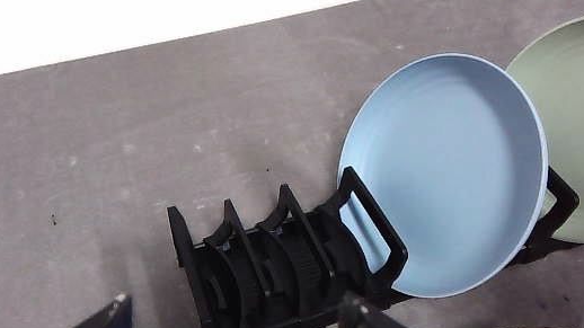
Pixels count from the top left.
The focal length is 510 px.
If you want to line up with the rack at pixel x=262, y=275, is it a left or a right move?
Answer: Right.
Tell me the sideways offset of the blue plate at pixel x=443, y=174 relative to the end effector. No need to be exact.
Answer: Right by 18 cm.
In gripper-forward terms, how far away is the rack at pixel x=262, y=275 from the tips? No need to be exact.
Answer: 25 cm.
Determine if the end effector, advanced 15 cm along its pointing direction, would still be short of the blue plate at pixel x=443, y=174.
Answer: Yep.
